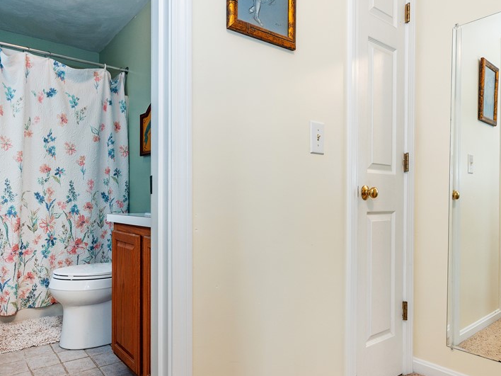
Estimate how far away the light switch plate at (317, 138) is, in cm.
134.7
